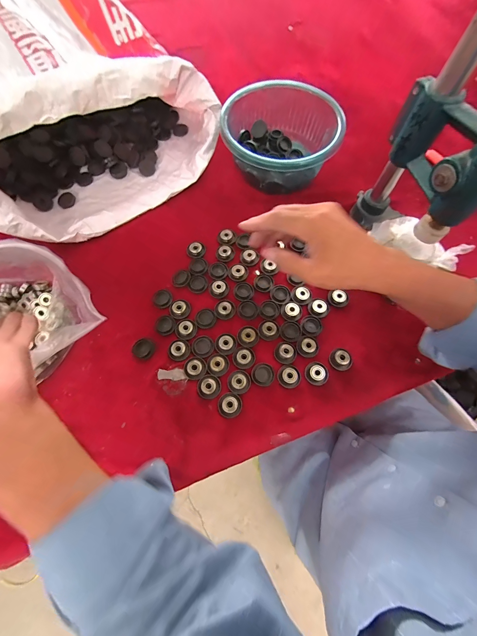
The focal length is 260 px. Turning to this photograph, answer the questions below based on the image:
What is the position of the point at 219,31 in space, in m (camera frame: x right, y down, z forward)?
(-0.058, -0.850, 0.770)

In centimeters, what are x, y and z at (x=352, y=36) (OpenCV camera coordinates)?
(31.7, -78.2, 72.1)

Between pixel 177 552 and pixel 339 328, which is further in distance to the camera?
pixel 339 328

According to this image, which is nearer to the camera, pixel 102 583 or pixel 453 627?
pixel 453 627

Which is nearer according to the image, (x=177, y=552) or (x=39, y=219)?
(x=177, y=552)

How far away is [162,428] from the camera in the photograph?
0.36 meters

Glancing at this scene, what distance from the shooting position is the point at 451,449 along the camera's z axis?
11.63 inches

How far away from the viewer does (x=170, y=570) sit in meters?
0.22

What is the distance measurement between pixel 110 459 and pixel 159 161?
0.55m

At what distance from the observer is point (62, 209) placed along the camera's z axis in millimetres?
493

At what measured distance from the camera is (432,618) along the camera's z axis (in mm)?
165

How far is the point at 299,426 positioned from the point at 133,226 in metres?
0.44

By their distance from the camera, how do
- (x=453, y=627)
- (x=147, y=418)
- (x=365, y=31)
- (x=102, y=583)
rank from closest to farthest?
(x=453, y=627) → (x=102, y=583) → (x=147, y=418) → (x=365, y=31)

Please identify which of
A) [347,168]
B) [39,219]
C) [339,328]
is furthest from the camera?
[347,168]

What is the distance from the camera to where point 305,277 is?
0.878 feet

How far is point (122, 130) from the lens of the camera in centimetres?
53.8

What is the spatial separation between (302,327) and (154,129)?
52.7 centimetres

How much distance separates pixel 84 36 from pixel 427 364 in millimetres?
829

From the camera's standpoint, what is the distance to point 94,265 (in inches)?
17.94

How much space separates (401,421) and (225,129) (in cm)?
60.5

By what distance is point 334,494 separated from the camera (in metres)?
0.34

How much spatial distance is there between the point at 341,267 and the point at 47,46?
55.0 cm

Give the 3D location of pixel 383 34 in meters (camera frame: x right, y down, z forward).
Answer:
(0.395, -0.772, 0.708)
